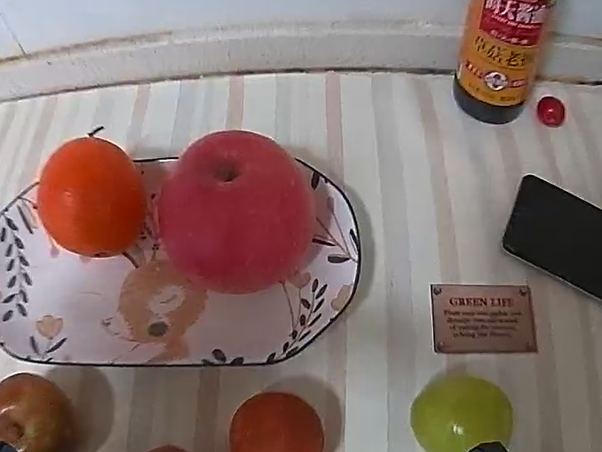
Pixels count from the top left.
1. i need the depth for the red apple at (235, 203)
A rough figure will do.
roughly 30 centimeters
2. Please work out how wide the red apple at (235, 203) is. A rough figure will do.
roughly 9 centimeters
3. Checking: how far is the patterned plate at (48, 303) from my camera right now? A rough figure will do.
roughly 38 centimeters
